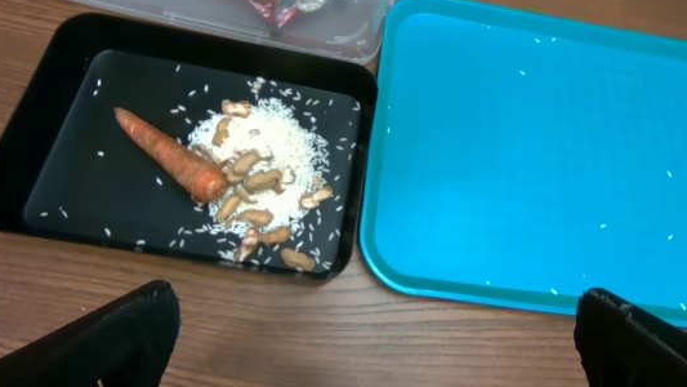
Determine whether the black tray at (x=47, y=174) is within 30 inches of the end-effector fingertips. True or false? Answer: true
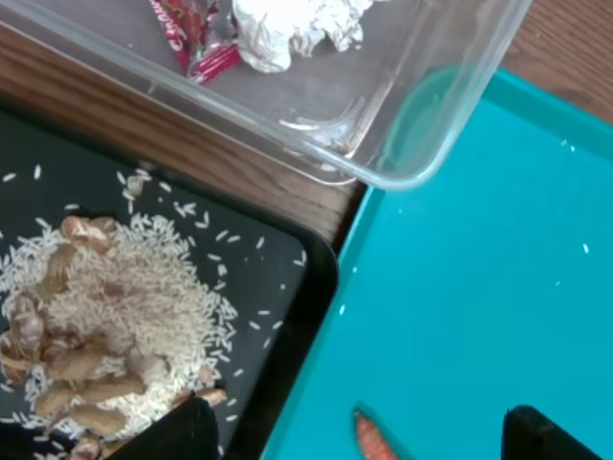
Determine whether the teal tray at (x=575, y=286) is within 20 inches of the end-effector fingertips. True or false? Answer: true
